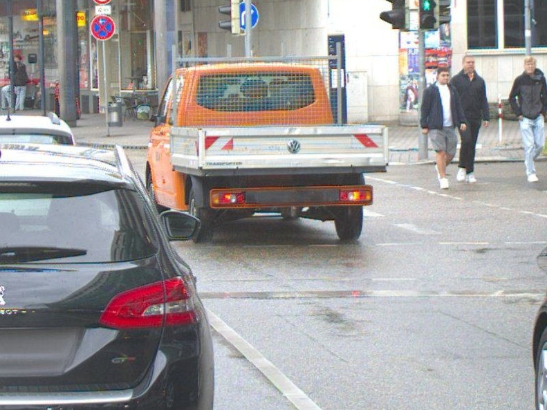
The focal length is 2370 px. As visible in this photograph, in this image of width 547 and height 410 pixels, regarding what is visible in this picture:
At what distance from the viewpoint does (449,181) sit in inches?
1413

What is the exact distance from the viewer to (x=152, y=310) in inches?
353

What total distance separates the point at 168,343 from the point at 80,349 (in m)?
0.40

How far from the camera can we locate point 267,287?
20427 mm

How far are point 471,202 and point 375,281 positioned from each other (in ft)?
35.8

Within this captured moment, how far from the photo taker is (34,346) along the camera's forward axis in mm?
8815

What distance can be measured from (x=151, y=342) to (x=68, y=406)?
1.28 feet

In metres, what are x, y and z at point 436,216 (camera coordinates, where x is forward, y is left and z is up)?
(29.52, -2.00, -0.14)

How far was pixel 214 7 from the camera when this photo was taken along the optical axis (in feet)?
217

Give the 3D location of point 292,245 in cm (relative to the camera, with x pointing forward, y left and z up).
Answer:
(2515, -20, -43)

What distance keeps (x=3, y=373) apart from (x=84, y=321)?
0.36 meters

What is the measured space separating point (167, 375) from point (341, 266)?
1399 centimetres

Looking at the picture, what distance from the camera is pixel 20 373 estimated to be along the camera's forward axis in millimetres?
8837

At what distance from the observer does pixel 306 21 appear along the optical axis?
58.7 meters

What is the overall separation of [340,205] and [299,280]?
3639 mm

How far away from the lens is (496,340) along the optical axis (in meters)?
16.3

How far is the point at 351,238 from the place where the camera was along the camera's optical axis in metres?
26.1

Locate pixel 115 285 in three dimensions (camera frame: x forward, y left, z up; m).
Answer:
(8.90, 0.59, -0.30)

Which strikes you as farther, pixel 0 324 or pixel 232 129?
pixel 232 129
